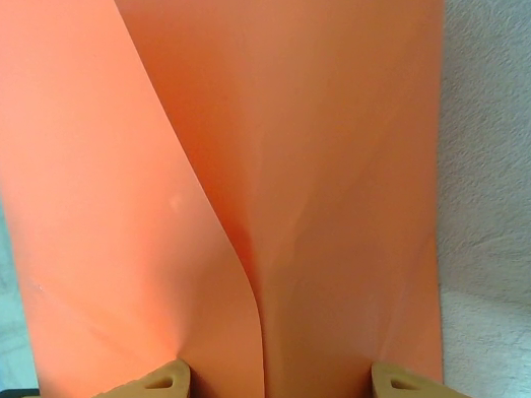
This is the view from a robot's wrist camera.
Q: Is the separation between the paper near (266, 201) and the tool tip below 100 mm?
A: yes
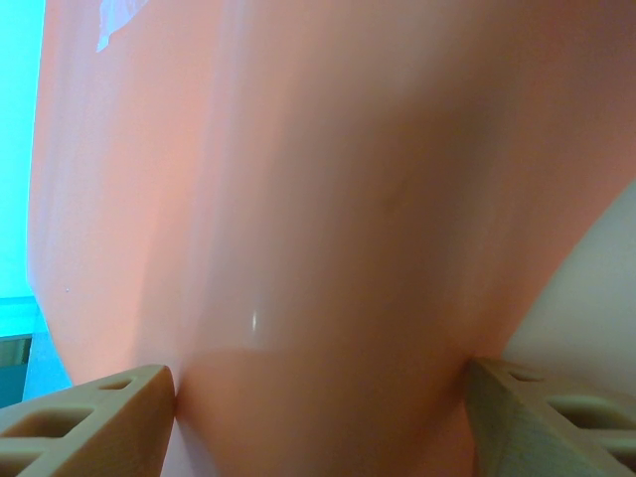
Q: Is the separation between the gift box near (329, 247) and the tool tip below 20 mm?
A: no
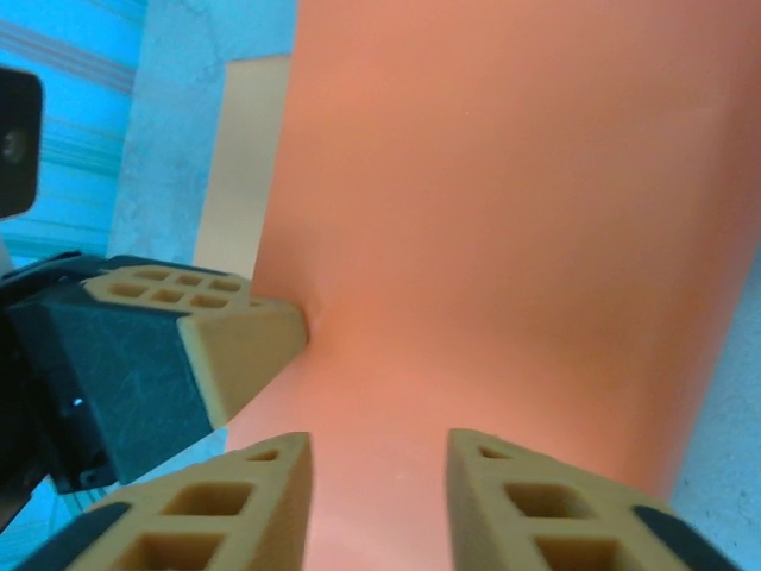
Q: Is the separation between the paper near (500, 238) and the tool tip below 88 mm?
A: yes
